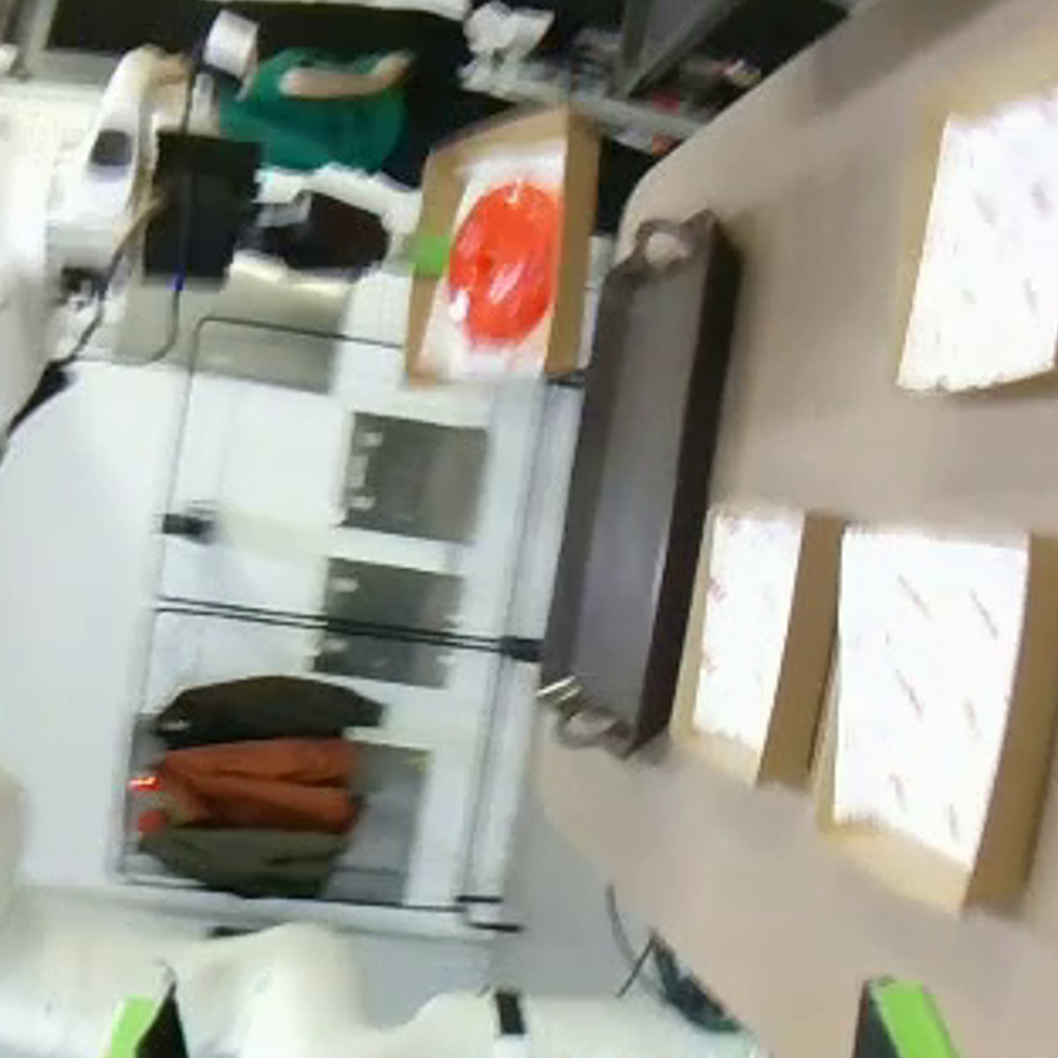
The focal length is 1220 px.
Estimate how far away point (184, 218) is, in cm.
61.9
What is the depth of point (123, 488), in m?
4.18
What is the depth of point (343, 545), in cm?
434.3
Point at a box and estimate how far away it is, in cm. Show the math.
Location: (765, 593)
Edges: (737, 777), (782, 507)
Size in the image = √((782 - 737)² + (777 - 507)²) = 274 px
Real size ≈ 15.2 cm
Depth = focal length · real size / size in the image = 1220 · 15.2 / 274 = 67.7 cm
